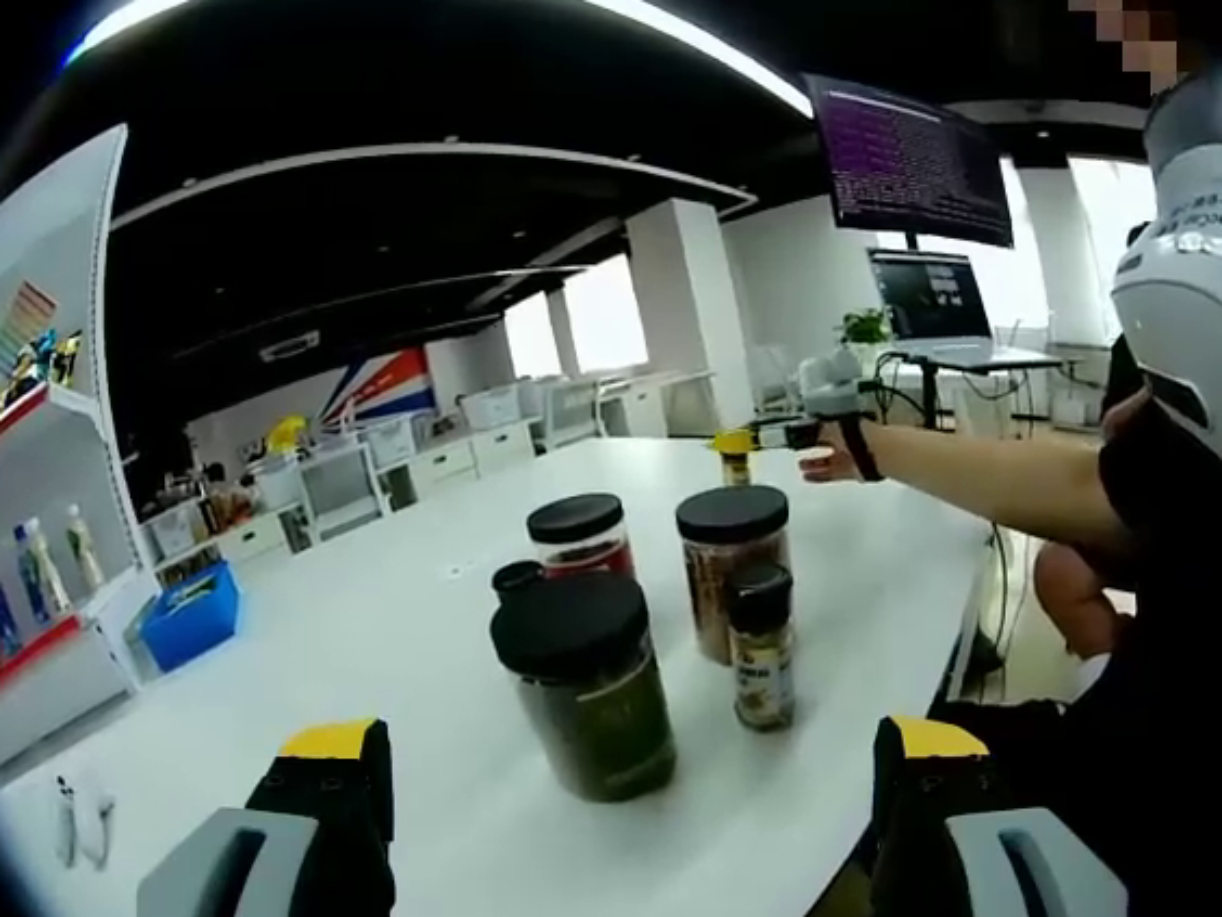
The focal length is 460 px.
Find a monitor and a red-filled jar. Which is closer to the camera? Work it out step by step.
Monitor: at (930, 293), depth ≈ 81.0 cm
Red-filled jar: at (579, 532), depth ≈ 35.9 cm
Depths: 35.9 < 81.0
Closer: red-filled jar
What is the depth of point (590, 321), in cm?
568.4
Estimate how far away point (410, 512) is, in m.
1.057
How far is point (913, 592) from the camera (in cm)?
36.1
